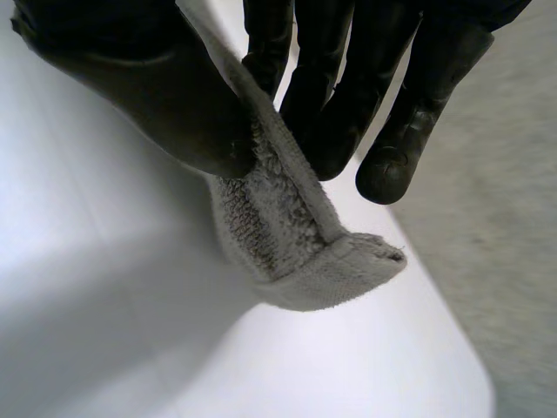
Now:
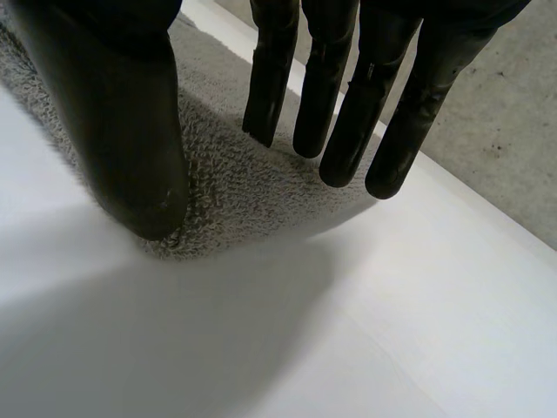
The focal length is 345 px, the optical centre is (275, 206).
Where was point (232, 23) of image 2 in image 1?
out of view
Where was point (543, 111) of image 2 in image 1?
[442, 134]
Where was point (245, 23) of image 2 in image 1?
out of view
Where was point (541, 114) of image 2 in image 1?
[440, 135]
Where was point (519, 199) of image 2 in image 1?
[402, 201]
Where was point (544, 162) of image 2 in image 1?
[429, 176]
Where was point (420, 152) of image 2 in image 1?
hidden
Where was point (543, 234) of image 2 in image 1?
[409, 234]
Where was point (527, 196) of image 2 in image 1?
[409, 200]
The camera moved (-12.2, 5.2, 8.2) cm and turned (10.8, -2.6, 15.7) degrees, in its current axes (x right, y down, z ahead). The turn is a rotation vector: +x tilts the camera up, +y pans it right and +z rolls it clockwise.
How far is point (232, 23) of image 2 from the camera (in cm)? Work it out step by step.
In image 1: out of view, so can't triangulate
Depth by eye: about 71.8 cm
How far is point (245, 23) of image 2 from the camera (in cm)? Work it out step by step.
In image 1: out of view, so can't triangulate
Depth by eye: about 79.0 cm
